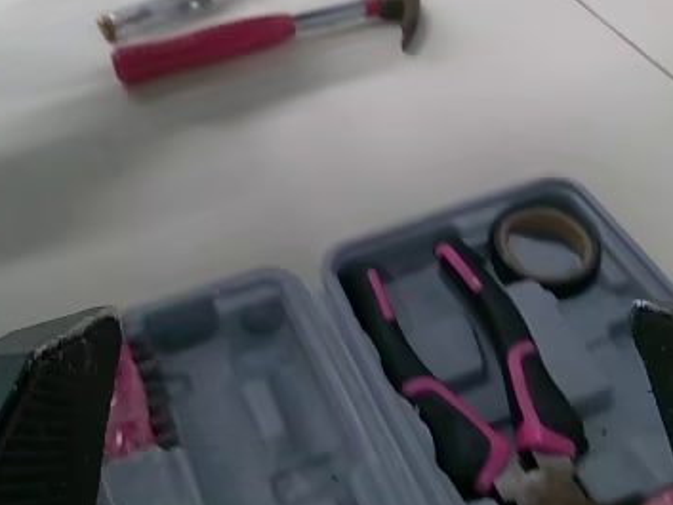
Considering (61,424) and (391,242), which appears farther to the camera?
(391,242)

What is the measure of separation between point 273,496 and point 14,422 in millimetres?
189

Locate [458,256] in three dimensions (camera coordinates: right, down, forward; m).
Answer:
(0.048, 0.002, 0.295)

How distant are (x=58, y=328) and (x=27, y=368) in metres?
0.013

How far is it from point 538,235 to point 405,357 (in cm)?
8.8

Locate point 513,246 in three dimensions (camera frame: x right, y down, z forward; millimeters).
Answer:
(72, -2, 308)

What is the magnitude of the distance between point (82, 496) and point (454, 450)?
0.177 meters

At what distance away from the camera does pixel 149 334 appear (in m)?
0.278

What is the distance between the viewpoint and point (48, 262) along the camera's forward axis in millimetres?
323

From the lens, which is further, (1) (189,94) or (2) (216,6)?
(2) (216,6)

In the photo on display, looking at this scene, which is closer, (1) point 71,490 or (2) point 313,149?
(1) point 71,490

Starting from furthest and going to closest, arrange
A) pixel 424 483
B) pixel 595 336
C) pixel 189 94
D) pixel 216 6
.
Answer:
pixel 216 6 → pixel 189 94 → pixel 595 336 → pixel 424 483

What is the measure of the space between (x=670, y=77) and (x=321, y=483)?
30.5 centimetres

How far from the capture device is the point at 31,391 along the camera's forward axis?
0.071 metres

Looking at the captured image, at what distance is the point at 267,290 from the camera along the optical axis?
0.941 feet

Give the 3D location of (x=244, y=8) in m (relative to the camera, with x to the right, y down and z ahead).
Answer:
(-0.056, -0.149, 0.456)

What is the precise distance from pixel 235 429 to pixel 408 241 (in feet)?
0.335

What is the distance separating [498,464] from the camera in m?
0.238

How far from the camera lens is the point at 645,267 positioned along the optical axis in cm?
29.2

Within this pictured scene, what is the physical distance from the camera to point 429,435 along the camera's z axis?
0.248m

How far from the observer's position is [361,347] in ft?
0.881

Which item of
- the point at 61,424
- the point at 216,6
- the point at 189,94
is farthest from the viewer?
the point at 216,6

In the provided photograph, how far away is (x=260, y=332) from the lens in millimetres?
284
